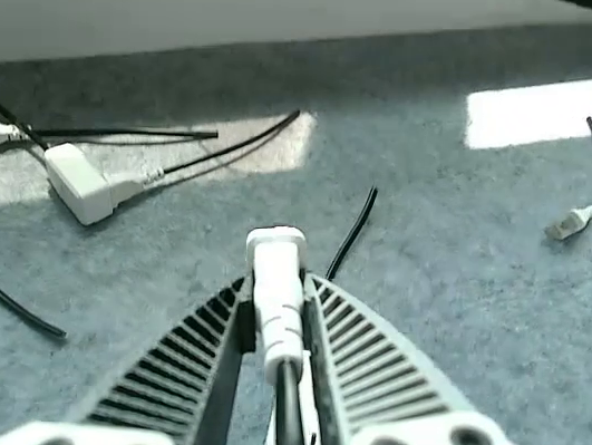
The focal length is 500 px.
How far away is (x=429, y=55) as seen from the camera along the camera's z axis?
0.477 meters

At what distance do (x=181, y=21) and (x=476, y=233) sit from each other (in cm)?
28.9

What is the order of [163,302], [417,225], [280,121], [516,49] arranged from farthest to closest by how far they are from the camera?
[516,49]
[280,121]
[417,225]
[163,302]

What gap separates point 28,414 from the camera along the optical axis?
24.2 cm

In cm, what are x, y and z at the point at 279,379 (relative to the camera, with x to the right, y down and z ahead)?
(-0.4, 3.3, 10.6)

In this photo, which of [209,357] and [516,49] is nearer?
[209,357]

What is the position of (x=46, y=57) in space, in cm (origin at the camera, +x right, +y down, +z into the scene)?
(-20.2, -13.4, 40.4)

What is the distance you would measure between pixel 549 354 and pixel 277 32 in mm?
336

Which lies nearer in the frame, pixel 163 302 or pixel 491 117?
pixel 163 302

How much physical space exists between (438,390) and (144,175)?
27.0cm

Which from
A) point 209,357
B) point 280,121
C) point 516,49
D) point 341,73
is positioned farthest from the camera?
point 516,49

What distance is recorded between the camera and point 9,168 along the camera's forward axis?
329mm

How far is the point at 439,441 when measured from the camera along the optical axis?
0.074 m

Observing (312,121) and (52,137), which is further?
(312,121)

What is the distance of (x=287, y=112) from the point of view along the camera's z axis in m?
0.399

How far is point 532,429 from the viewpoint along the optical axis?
26.8 centimetres

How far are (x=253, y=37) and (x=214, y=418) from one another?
0.410 meters

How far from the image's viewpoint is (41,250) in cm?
29.5

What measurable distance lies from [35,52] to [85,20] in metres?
0.049

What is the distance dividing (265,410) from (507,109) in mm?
330

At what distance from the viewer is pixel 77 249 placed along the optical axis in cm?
29.8

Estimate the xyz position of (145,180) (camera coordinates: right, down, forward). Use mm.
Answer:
(-97, -27, 321)

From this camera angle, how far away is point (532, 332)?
302 millimetres
